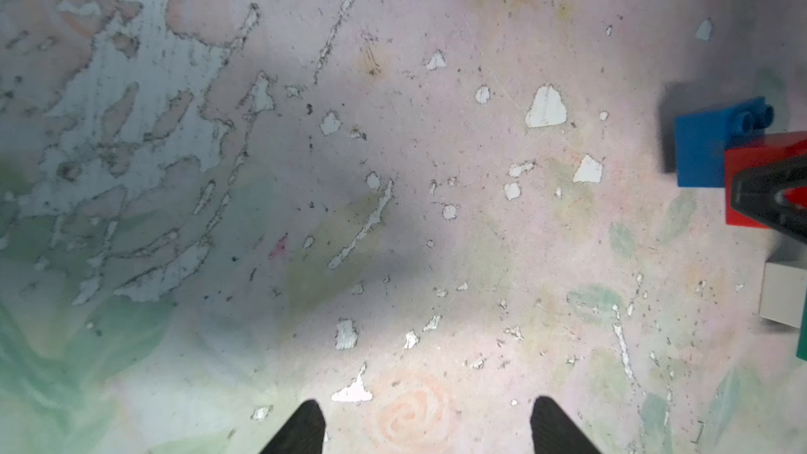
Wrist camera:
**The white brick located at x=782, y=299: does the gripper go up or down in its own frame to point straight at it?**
down

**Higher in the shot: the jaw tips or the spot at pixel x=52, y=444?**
the jaw tips

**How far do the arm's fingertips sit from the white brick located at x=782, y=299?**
9.5 inches

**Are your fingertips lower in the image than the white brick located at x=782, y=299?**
yes

